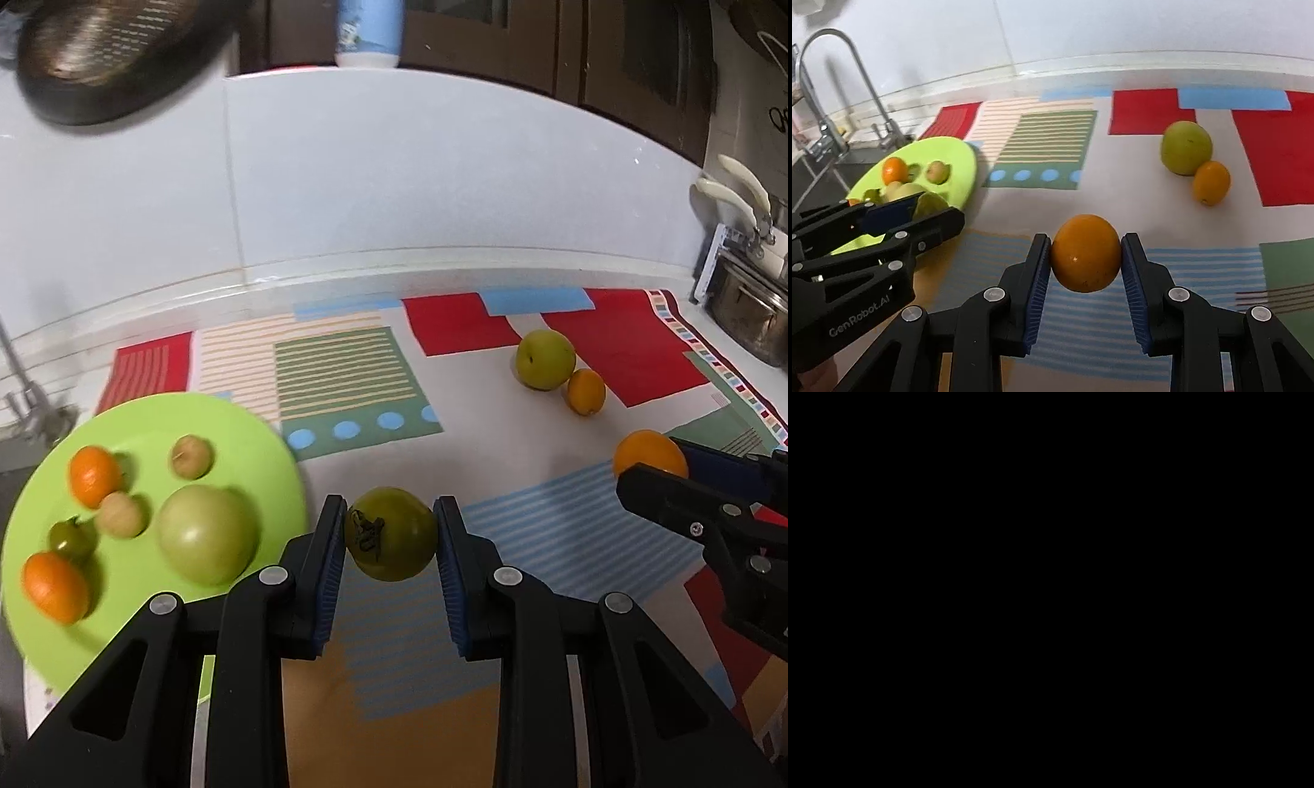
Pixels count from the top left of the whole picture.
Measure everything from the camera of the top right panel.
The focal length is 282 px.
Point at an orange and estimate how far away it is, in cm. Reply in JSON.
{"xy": [1087, 253], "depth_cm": 10.6}
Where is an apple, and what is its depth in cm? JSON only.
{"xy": [1186, 147], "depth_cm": 23.0}
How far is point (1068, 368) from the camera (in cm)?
14.6
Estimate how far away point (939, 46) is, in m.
0.390
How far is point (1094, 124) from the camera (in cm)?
34.2
